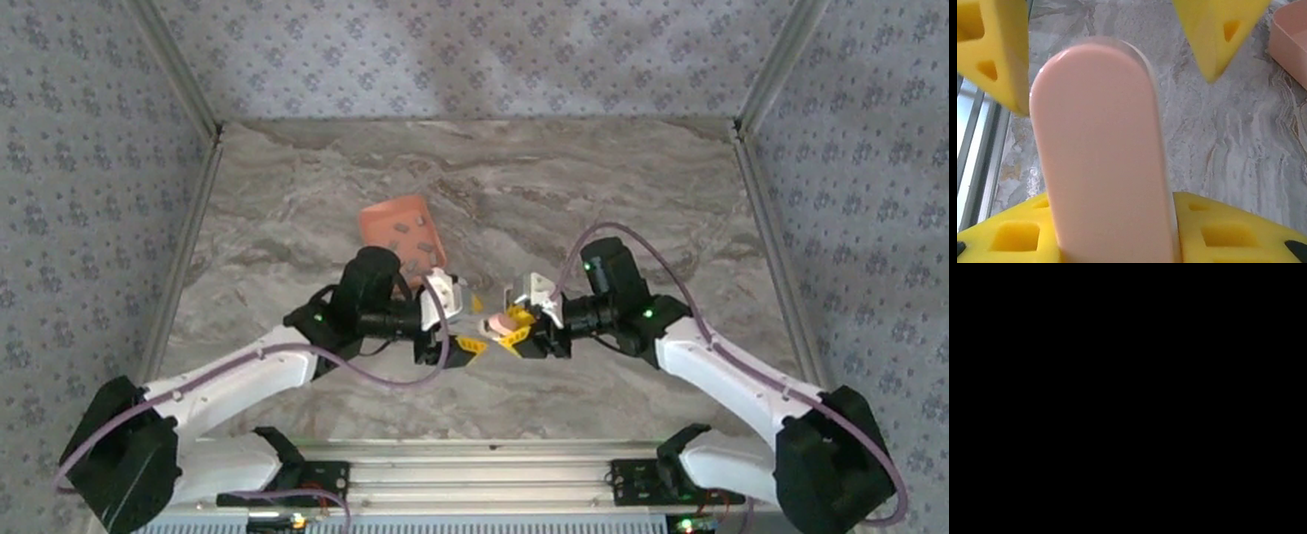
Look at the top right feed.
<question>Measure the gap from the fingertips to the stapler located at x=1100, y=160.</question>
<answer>0.046 m in a straight line.</answer>
